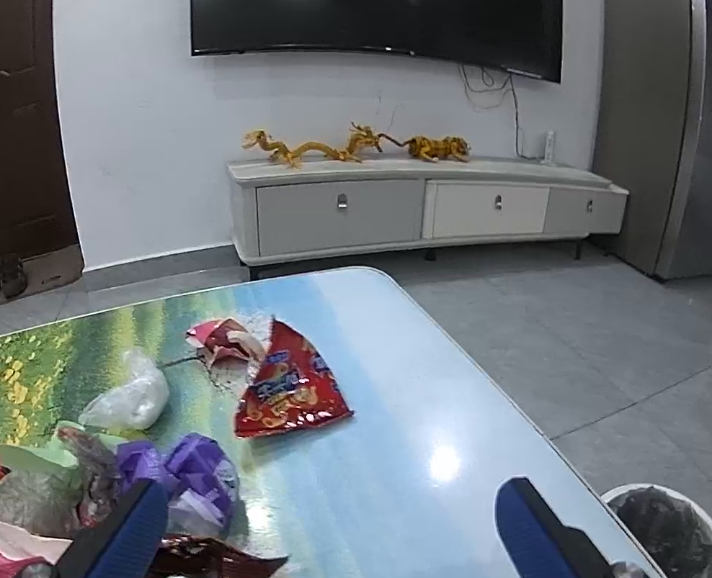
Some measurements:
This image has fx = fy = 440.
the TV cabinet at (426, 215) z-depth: 1560 millimetres
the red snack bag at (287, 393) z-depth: 296 millimetres
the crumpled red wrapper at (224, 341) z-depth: 346 millimetres
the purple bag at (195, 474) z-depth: 205 millimetres
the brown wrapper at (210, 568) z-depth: 170 millimetres
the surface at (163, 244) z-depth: 1566 millimetres
